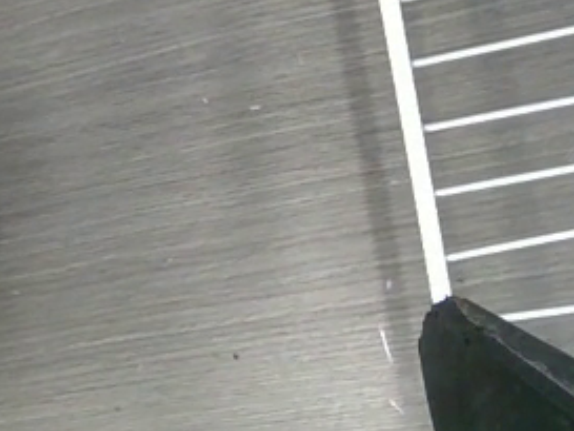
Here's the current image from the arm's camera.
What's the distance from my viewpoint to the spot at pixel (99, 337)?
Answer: About 39.9 cm from the camera.
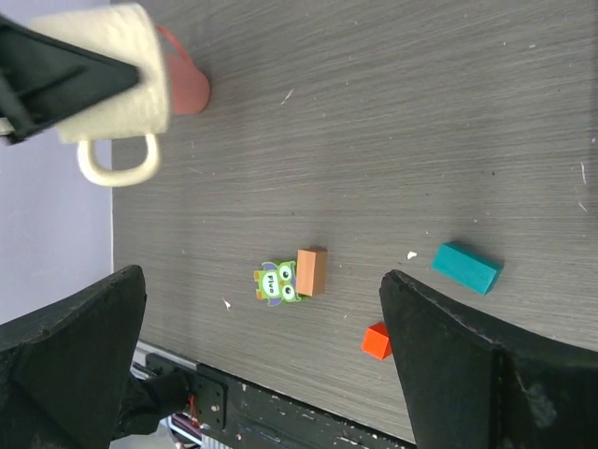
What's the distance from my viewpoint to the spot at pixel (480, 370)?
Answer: About 8.3 cm from the camera.
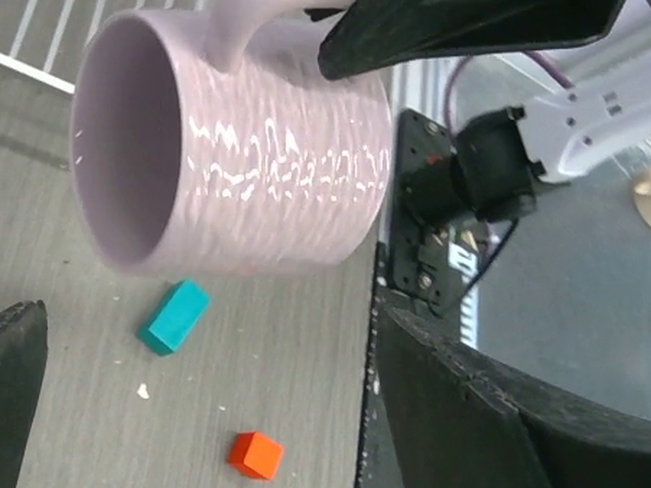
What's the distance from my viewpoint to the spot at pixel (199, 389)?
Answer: About 44.8 cm from the camera.
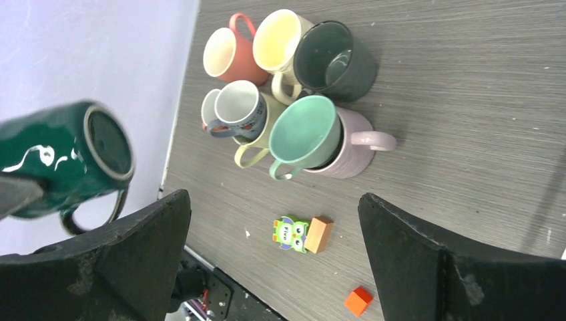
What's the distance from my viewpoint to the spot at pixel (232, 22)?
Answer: About 48.3 cm from the camera.
